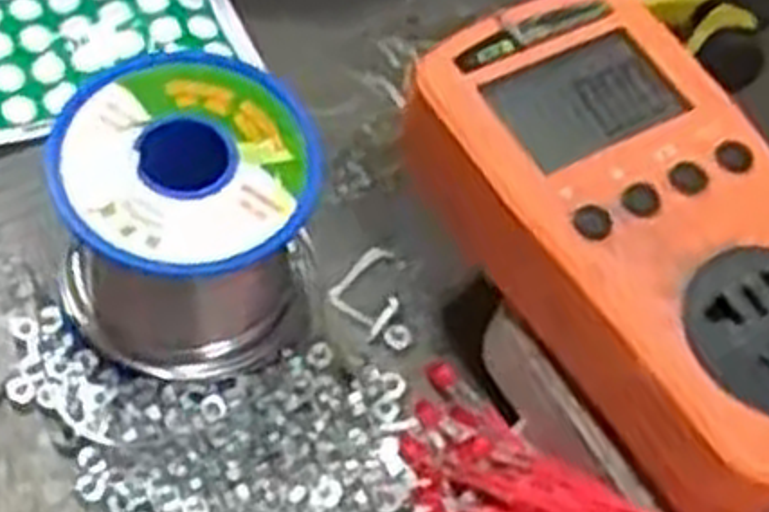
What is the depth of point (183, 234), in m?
0.327
